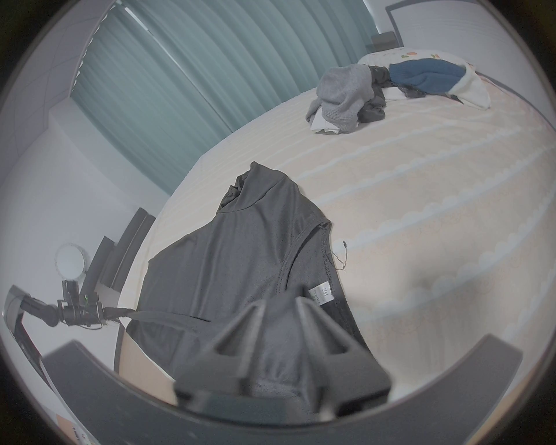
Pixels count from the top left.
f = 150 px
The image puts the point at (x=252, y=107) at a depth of 1.210 m.
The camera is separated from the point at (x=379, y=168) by 0.189 m.
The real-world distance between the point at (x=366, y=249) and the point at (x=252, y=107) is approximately 1.588 m.
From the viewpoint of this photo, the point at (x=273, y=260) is 0.190 m away.
